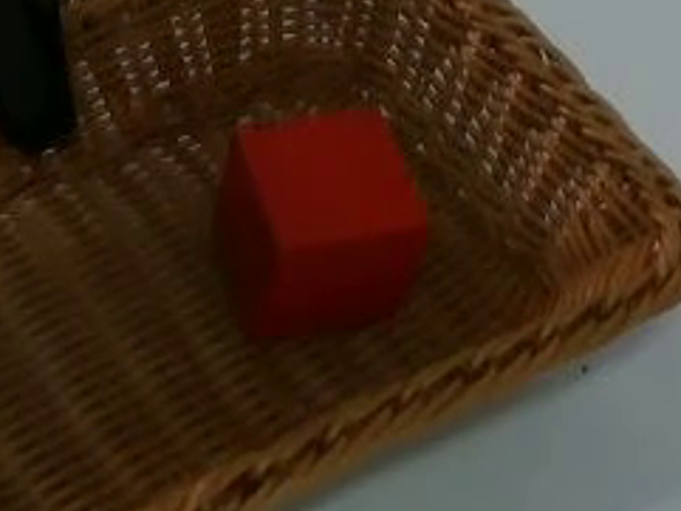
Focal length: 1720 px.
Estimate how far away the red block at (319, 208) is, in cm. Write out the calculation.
Real size ≈ 6.8 cm
Endpoints: (307, 119), (337, 329)
Size in pixels = √((337 − 307)² + (329 − 119)²) = 212 px
Depth = focal length × real size ÷ size in pixels = 1720 × 6.8 ÷ 212 = 55.2 cm
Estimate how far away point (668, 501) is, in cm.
54.7
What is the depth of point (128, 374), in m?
0.539
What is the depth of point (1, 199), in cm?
57.4
